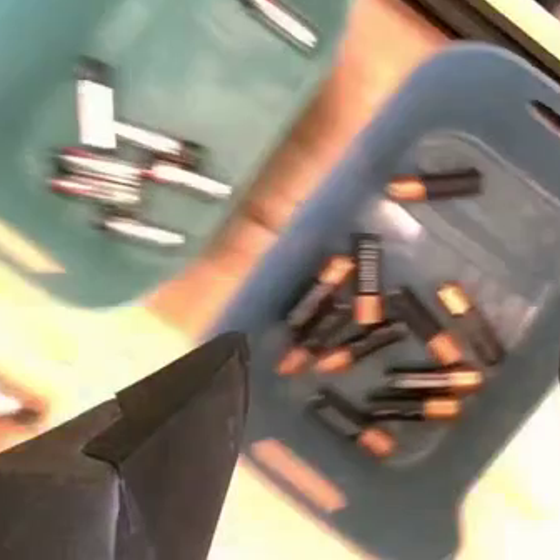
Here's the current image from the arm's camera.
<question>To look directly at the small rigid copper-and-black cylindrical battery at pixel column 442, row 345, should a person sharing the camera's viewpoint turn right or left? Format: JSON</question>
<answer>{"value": "right"}</answer>
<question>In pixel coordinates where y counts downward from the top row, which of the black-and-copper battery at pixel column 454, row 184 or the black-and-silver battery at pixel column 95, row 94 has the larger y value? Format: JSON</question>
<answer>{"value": "the black-and-copper battery"}</answer>
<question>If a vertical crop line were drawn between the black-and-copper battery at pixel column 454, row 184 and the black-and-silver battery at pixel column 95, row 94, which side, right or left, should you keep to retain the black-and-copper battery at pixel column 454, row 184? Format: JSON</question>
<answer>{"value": "right"}</answer>
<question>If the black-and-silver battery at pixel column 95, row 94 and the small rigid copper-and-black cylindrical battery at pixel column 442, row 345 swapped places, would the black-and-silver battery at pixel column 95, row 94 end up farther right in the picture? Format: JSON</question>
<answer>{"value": "yes"}</answer>
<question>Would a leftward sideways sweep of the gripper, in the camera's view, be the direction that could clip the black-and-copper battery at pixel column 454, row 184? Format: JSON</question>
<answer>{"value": "no"}</answer>
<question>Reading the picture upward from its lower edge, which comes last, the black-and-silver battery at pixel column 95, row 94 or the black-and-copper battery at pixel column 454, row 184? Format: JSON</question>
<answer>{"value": "the black-and-silver battery"}</answer>
